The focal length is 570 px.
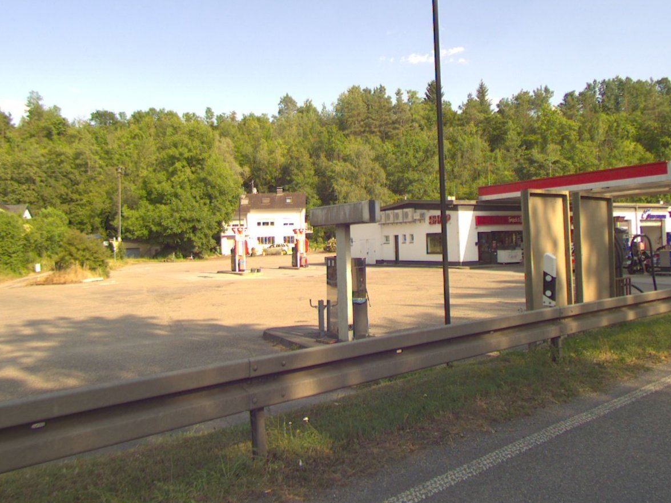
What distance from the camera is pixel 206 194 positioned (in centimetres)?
6838

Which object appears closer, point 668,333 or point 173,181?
point 668,333

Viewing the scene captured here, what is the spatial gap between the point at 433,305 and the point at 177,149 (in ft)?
186

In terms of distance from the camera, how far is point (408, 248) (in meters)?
43.3

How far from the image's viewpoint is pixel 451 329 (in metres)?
12.2

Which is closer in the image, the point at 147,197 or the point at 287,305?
the point at 287,305

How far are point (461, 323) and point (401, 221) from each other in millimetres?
31016

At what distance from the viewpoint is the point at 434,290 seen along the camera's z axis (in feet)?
71.9

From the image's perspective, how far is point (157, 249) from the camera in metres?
78.1

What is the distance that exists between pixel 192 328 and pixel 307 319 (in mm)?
2816

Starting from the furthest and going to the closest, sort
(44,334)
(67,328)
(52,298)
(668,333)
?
(52,298) > (67,328) > (44,334) > (668,333)

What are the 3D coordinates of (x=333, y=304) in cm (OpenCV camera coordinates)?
(-4, 95, 1074)

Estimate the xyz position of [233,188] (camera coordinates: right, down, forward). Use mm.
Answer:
(-14352, -8578, 78910)

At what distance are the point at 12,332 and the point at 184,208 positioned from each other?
54616 mm

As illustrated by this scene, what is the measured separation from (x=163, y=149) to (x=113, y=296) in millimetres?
54274

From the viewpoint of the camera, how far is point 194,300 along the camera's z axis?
62.7ft

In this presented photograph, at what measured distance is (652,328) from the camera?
8.65 m

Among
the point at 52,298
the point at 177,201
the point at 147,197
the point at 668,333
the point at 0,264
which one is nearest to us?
the point at 668,333

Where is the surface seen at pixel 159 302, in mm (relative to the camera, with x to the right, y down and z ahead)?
(-5806, 1626, 18399)

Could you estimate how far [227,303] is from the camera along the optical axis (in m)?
18.2

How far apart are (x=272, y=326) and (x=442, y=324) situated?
3805mm

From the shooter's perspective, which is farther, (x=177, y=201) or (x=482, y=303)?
(x=177, y=201)

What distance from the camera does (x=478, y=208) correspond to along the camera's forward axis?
39.0 metres
